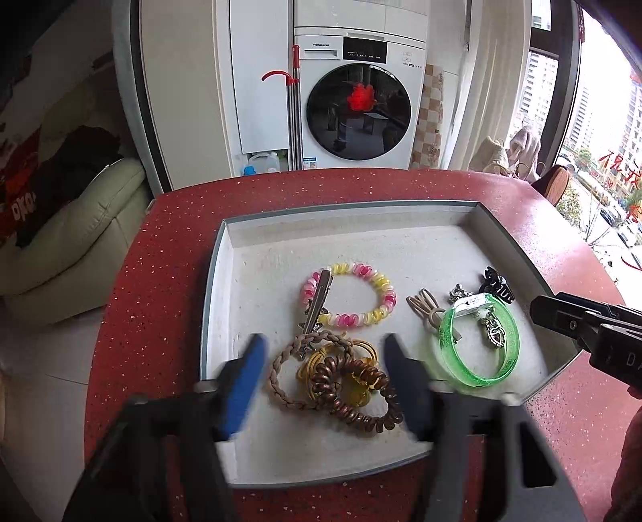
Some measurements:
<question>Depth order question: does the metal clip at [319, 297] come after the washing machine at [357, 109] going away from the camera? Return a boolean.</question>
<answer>false</answer>
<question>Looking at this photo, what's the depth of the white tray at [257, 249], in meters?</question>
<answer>approx. 0.204 meters</answer>
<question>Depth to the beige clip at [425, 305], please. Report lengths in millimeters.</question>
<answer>approx. 162 millimeters</answer>
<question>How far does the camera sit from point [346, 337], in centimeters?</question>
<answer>approx. 14.7 centimeters</answer>
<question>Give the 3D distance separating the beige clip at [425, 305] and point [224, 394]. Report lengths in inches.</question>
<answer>approx. 5.5 inches</answer>
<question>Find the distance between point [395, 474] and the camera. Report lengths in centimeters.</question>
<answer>approx. 9.4 centimeters</answer>
